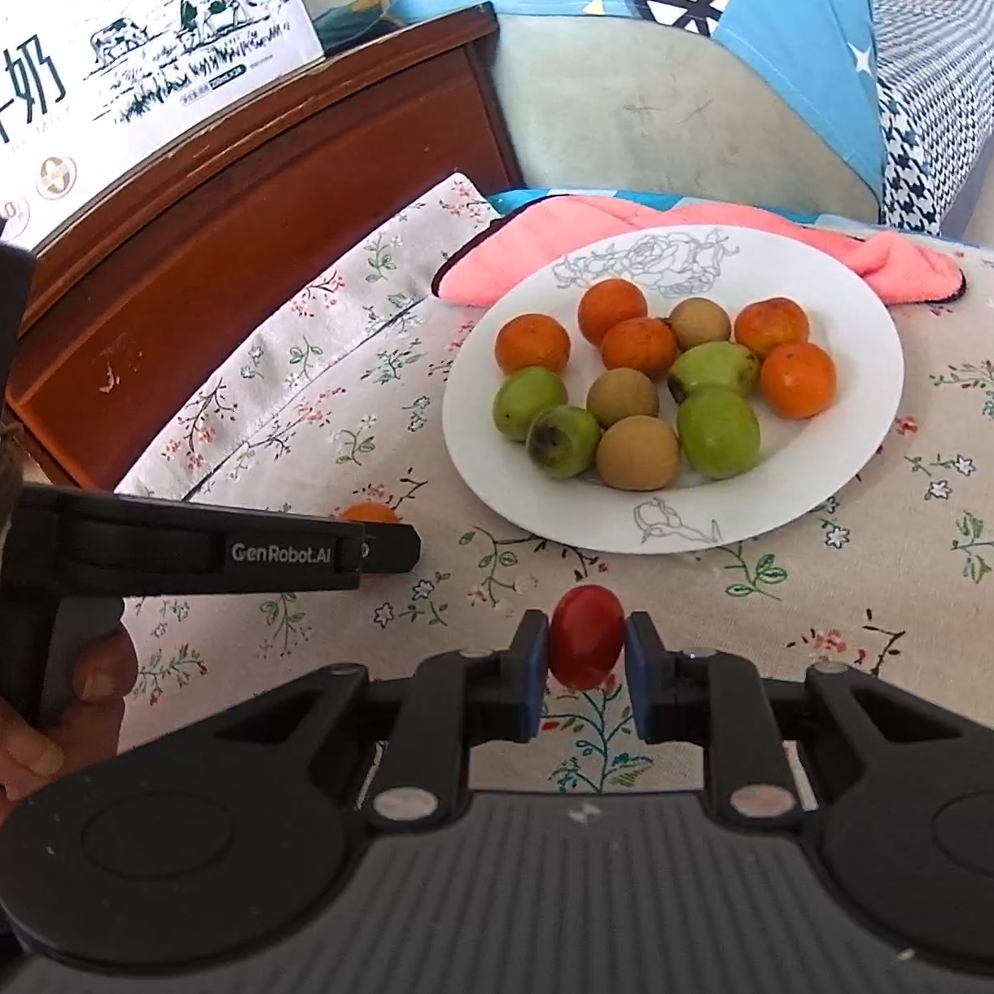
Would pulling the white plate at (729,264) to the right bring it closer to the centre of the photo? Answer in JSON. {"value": "no"}
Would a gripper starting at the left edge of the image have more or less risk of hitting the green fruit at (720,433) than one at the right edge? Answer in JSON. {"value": "less"}
